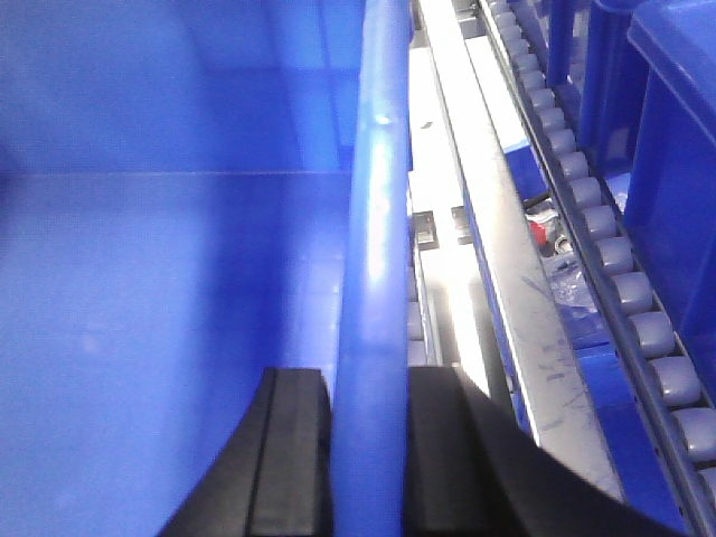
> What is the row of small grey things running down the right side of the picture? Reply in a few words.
a track of small grey rollers
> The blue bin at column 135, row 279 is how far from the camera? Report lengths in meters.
0.320 m
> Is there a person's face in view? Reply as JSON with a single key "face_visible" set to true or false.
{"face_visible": false}
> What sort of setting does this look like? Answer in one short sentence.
It looks like a storage rack with metal rails, rollers and blue plastic bins.
